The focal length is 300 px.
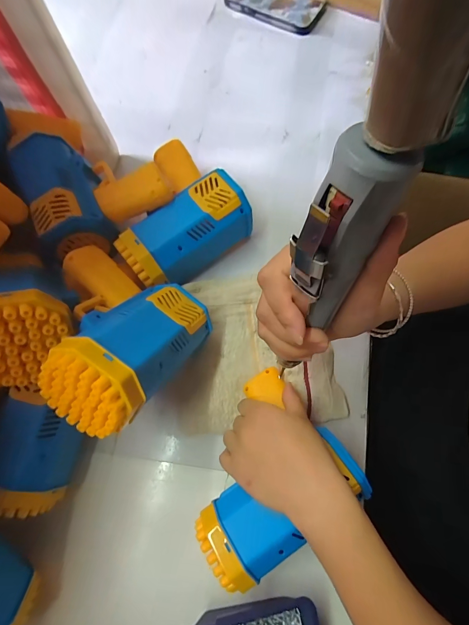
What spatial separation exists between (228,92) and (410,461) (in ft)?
2.02

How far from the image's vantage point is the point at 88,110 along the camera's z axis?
16.75 inches

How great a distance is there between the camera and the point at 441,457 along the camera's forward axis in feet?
1.08

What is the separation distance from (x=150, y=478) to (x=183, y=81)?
60.4 centimetres

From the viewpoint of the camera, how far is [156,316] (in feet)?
0.91

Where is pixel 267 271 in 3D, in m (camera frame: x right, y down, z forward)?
(0.020, -0.020, 0.179)

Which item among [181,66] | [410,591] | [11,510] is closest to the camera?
[410,591]

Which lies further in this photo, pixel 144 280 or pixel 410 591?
pixel 144 280

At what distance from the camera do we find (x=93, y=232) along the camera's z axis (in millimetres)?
348

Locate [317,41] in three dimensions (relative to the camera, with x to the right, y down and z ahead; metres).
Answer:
(0.143, -0.439, 0.578)

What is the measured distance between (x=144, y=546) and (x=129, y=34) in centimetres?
77.5

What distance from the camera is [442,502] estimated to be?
12.19 inches

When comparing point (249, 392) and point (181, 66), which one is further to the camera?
point (181, 66)

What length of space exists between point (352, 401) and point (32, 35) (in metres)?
0.50

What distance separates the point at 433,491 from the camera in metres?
0.32

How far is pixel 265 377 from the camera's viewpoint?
309mm

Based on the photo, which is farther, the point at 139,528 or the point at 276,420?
the point at 139,528

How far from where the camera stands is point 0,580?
232mm

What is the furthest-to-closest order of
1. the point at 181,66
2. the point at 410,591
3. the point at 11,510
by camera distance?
the point at 181,66
the point at 11,510
the point at 410,591

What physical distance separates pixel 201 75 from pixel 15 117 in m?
0.31

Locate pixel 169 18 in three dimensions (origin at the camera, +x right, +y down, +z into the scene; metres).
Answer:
(-0.110, -0.497, 0.622)

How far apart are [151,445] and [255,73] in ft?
1.95

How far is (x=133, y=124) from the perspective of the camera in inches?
21.26
